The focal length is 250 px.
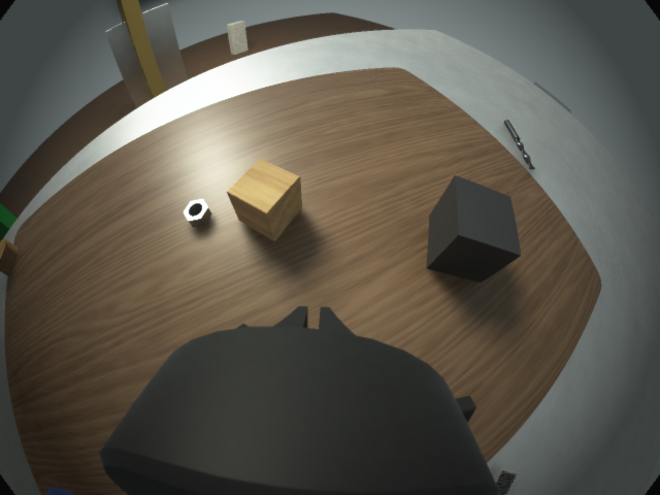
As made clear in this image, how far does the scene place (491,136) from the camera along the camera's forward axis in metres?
0.224

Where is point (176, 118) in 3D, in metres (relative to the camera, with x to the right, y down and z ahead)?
(-0.168, -0.142, 0.211)

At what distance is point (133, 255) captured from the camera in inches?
5.37

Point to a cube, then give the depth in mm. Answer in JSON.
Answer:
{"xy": [471, 231], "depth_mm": 109}

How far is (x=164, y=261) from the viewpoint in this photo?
136 millimetres

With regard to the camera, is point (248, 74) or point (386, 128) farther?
point (248, 74)

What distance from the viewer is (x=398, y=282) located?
5.50 inches

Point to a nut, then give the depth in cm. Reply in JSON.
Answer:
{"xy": [196, 208], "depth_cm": 15.2}

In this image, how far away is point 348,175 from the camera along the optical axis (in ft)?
0.574

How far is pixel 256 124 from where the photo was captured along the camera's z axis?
0.201m

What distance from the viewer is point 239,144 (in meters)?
0.187

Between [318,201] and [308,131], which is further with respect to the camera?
[308,131]

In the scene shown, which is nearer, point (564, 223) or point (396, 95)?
point (564, 223)

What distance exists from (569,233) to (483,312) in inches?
6.40

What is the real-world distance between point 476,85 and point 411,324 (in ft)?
1.347

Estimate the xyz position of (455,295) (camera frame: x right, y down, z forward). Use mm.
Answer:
(77, 29, 137)

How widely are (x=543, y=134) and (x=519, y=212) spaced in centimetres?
24.2

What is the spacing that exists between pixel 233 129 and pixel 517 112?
0.409 metres

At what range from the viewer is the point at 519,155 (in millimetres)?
217

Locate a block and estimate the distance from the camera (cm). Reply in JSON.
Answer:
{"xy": [266, 198], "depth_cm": 12.5}
